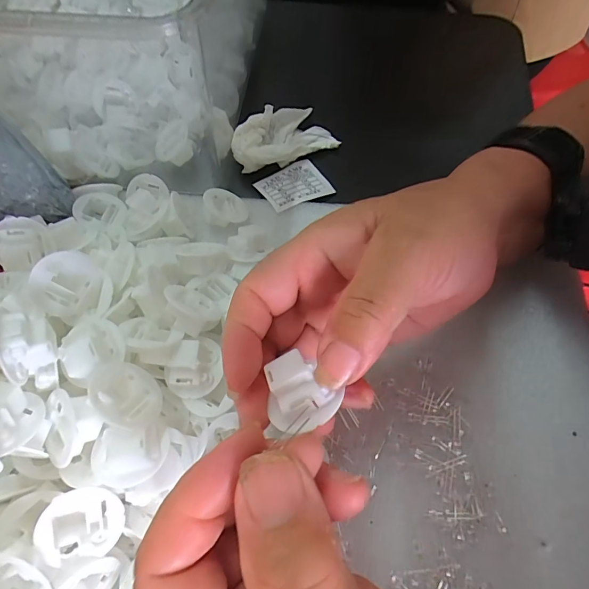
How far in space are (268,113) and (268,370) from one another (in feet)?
0.809

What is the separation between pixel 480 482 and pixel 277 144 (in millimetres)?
277

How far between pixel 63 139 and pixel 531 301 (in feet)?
1.101

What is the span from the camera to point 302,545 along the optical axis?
0.291 feet

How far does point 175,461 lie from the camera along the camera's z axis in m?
0.182

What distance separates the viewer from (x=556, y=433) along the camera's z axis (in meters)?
0.216

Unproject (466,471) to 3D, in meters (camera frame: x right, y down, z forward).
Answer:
(0.091, 0.094, 0.206)

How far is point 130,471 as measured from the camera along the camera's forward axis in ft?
0.542

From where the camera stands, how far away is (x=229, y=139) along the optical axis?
307 mm

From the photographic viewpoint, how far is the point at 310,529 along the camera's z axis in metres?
0.091

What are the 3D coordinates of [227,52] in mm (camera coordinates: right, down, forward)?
(-54, -194, 311)

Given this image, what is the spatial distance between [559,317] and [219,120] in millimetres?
284

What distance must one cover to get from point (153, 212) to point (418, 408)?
0.204 metres

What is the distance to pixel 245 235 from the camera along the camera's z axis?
25.4cm

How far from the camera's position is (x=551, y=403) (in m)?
0.223

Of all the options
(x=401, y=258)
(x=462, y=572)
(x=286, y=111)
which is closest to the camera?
(x=401, y=258)

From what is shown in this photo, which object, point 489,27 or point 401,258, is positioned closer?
point 401,258

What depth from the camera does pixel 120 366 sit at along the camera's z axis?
0.182 m

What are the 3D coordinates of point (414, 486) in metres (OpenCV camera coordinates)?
(0.063, 0.102, 0.205)

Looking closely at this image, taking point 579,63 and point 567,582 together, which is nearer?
point 567,582

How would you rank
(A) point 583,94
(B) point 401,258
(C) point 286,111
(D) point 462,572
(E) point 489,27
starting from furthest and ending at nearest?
(E) point 489,27 > (C) point 286,111 > (A) point 583,94 > (D) point 462,572 > (B) point 401,258

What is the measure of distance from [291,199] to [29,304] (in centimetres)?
18.2
